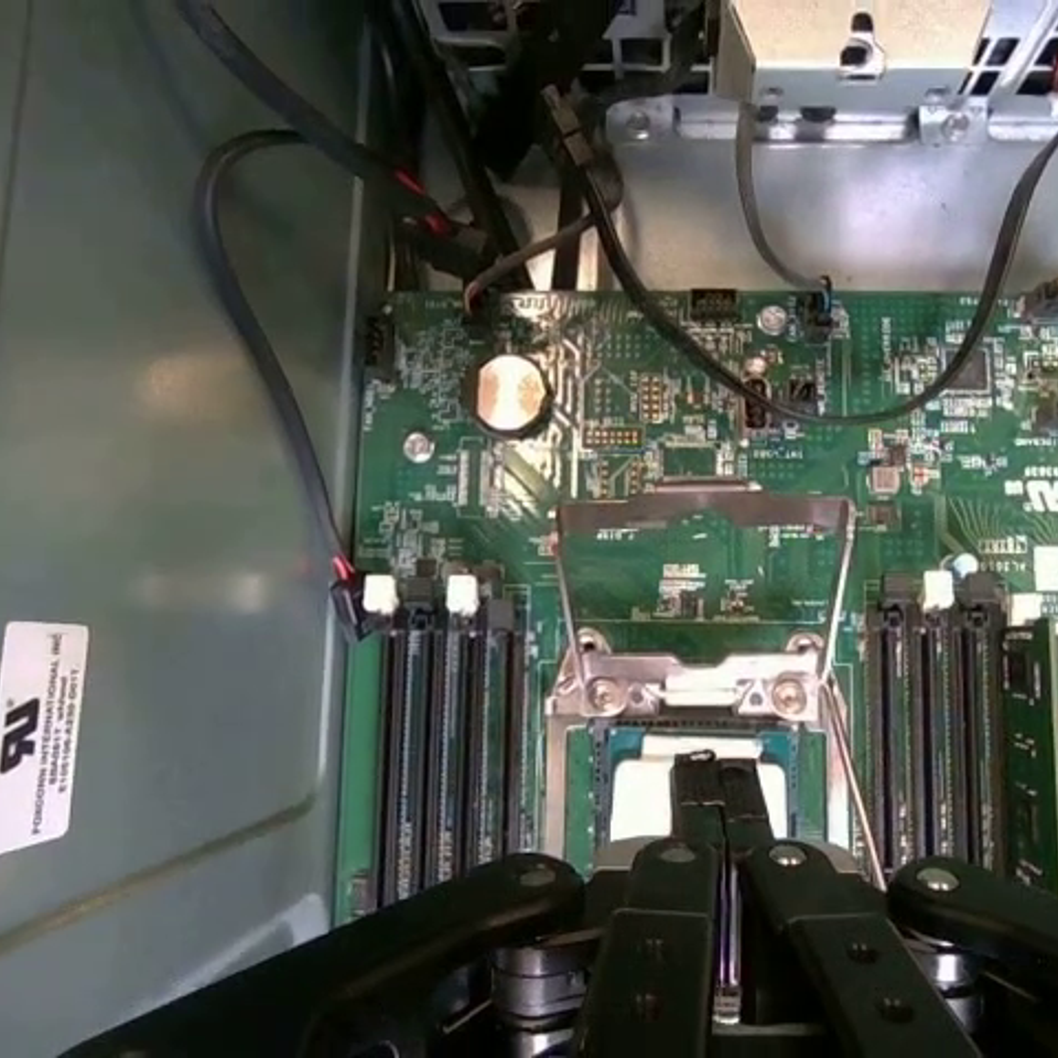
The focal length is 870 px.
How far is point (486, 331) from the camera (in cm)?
23.6
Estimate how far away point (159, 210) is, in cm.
14.4
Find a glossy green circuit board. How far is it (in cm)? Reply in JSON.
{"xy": [990, 479], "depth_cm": 22.8}
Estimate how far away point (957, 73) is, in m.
0.157
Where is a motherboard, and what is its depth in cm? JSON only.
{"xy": [1030, 618], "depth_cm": 20.2}
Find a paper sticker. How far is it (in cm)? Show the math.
Position in the image: (45, 655)
Edges: (22, 847), (48, 624)
Span in the image = sqrt((48 - 22)**2 + (847 - 624)**2) = 225 px
Physical span ~ 3.0 cm
Depth = focal length * physical span / span in the image = 870 * 3.0 / 225 = 11.6 cm
